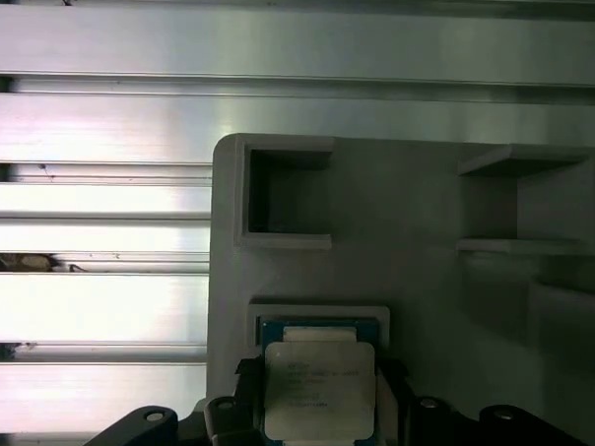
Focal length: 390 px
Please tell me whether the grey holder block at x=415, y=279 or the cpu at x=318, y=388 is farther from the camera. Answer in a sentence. For the grey holder block at x=415, y=279 versus the cpu at x=318, y=388, the deeper object is the grey holder block.
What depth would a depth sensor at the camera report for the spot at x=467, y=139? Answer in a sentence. The spot at x=467, y=139 sits 17.7 centimeters from the camera.
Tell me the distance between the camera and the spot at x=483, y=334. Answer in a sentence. The picture puts the spot at x=483, y=334 at a depth of 17.1 centimeters.
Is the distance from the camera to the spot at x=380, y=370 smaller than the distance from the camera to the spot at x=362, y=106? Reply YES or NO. YES
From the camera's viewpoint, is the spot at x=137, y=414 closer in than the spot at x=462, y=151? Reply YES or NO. YES
